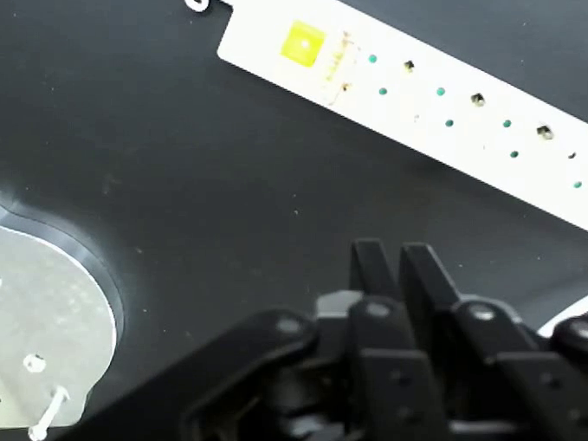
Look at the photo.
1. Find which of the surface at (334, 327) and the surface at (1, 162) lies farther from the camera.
The surface at (1, 162).
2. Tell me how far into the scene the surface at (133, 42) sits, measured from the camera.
14.6 inches.
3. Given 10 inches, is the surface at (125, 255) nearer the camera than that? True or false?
False.
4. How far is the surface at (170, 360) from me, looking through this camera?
18.4 inches.
